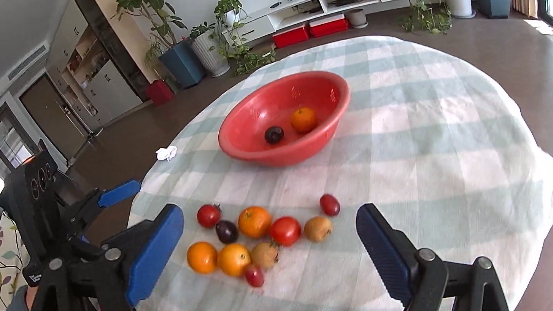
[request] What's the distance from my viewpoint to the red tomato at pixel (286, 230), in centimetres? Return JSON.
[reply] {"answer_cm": 21.4}
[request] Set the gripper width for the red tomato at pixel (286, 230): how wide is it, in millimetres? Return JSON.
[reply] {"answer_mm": 29}
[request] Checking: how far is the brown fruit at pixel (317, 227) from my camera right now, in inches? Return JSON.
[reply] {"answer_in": 8.1}
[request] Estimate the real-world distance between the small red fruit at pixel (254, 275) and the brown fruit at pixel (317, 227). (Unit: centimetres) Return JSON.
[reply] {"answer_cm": 7.6}
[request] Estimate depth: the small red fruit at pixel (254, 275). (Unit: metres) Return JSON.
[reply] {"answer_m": 0.196}
